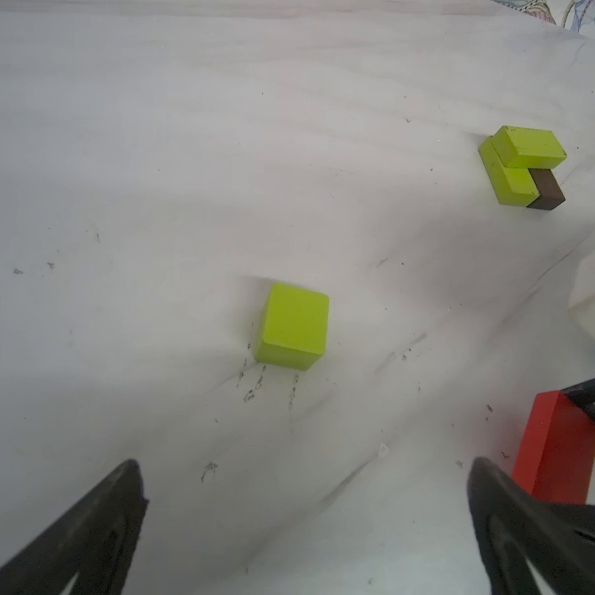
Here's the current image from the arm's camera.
Operator: Looking at the image, how far left or right of the fingertips is the red block at (558, 447)?
Robot: For the red block at (558, 447): 128 mm right.
Operator: Looking at the image, how far left or right of the fingertips is the yellow-green block at (293, 329)?
Robot: For the yellow-green block at (293, 329): 5 mm left.
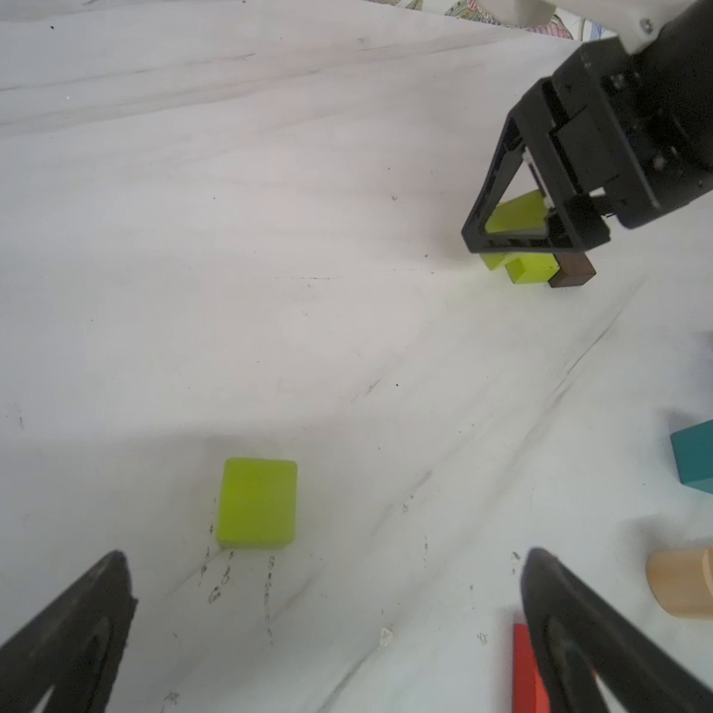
Operator: Looking at the image, how far left or right of the fingertips is the yellow-green block at (260, 483)?
Robot: For the yellow-green block at (260, 483): 26 mm left.
Operator: Looking at the image, how far left or right of the fingertips is the red block at (526, 679)?
Robot: For the red block at (526, 679): 85 mm right.
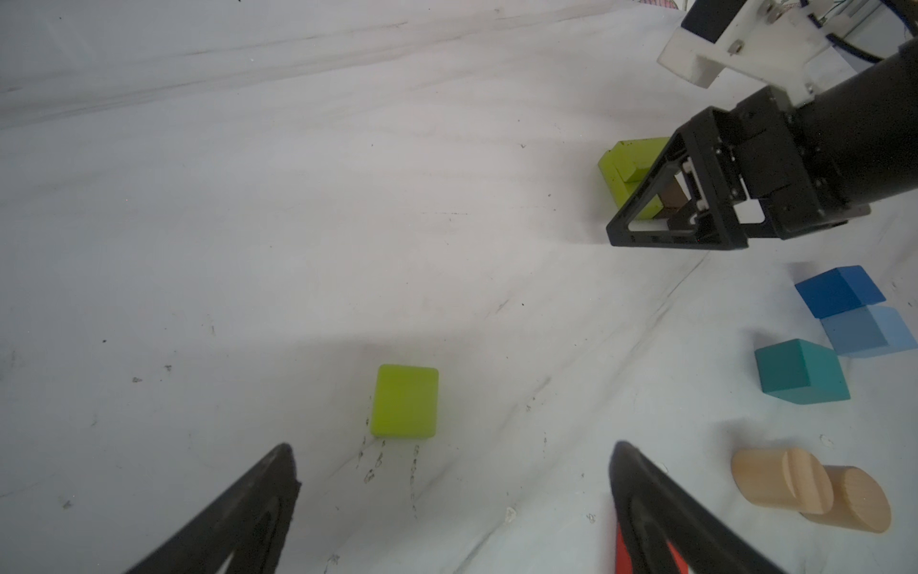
Operator: Looking at the image, how far left or right of the fingertips is the dark blue block at (824, 288)?
Robot: For the dark blue block at (824, 288): 304 mm right.
Operator: Looking at the image, how far left or right of the fingertips is the yellow-green block at (406, 385)?
Robot: For the yellow-green block at (406, 385): 22 mm left.
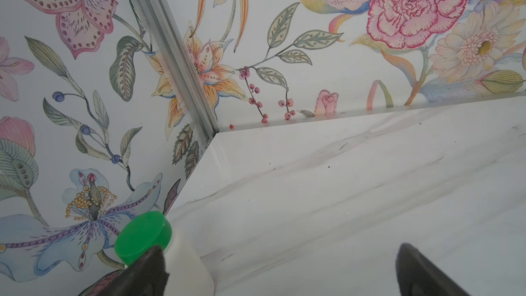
Operator: Looking at the image, how far left or right of the fingertips is the green cap?
Robot: For the green cap: 106 mm left.
